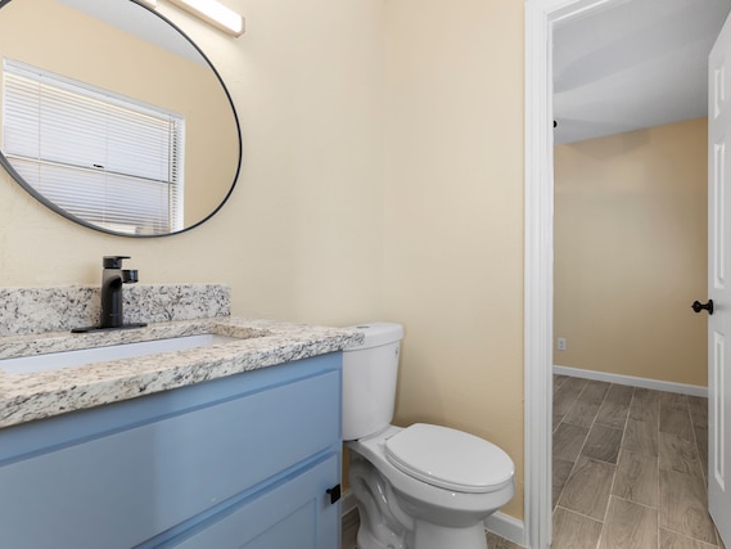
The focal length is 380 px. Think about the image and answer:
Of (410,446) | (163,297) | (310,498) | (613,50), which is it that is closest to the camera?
(310,498)

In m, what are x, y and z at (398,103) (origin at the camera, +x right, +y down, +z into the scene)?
(0.16, -0.85, 1.91)

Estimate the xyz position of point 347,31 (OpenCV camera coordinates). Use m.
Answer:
(-0.08, -1.09, 1.72)

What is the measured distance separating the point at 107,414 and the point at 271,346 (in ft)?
0.91

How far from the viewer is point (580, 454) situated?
228cm

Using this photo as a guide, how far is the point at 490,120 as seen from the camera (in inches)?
64.2

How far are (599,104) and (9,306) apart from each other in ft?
12.1

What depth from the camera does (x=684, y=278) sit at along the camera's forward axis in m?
3.31

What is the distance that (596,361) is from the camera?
374cm

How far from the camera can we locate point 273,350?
2.33ft

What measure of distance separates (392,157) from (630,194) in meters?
2.79

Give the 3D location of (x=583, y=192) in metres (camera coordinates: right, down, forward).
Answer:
(2.12, -0.80, 3.78)

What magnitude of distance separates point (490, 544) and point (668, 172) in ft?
11.3

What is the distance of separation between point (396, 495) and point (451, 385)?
0.57 metres

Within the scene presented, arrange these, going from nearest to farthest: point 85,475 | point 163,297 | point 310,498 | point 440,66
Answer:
1. point 85,475
2. point 310,498
3. point 163,297
4. point 440,66

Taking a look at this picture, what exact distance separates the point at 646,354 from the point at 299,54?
12.3ft

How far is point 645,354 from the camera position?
350cm

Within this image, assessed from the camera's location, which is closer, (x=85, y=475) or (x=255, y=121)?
(x=85, y=475)

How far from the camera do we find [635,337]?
3.54 metres

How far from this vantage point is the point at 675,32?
220cm

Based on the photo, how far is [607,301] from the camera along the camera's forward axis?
12.1ft

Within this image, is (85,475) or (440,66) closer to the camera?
(85,475)

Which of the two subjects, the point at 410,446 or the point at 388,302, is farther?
the point at 388,302
